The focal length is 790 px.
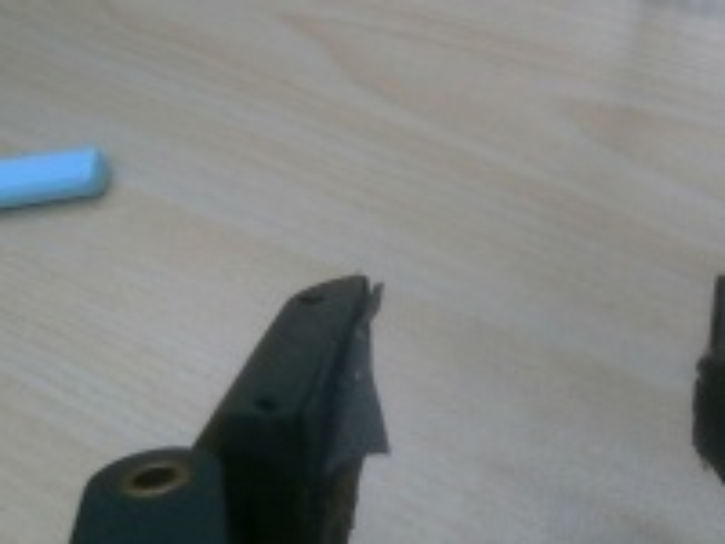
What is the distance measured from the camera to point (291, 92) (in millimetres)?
211

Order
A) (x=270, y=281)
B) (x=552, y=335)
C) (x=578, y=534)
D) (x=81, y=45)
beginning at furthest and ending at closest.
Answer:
(x=81, y=45)
(x=270, y=281)
(x=552, y=335)
(x=578, y=534)

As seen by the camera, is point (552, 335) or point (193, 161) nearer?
point (552, 335)

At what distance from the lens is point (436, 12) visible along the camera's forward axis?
0.725 ft

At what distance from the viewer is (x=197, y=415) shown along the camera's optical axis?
6.31 inches

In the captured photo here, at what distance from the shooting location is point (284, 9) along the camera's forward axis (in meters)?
0.233

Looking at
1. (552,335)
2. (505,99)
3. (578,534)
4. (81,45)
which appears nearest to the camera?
(578,534)

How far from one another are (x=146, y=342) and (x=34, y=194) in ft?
0.174

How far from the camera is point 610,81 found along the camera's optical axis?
194mm

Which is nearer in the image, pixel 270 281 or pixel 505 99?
pixel 270 281

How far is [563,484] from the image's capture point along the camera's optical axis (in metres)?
0.137

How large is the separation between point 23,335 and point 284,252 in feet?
0.190

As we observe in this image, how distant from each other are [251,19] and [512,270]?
0.382 feet

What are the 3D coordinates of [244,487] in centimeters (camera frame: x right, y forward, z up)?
(-1.0, 7.1, -1.9)

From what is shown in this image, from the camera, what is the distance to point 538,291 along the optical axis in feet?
0.531

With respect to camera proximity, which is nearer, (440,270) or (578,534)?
(578,534)

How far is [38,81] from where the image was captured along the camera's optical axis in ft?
0.760

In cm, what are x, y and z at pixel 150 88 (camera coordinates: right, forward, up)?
(-5.6, 22.2, 4.9)

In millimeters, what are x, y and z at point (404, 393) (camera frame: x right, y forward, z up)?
(9, 154, -24)

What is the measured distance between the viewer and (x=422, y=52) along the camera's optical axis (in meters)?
0.212

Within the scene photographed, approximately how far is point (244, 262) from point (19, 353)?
0.164 feet

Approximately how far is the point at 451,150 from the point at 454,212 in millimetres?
19

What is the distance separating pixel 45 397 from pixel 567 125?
0.428 ft
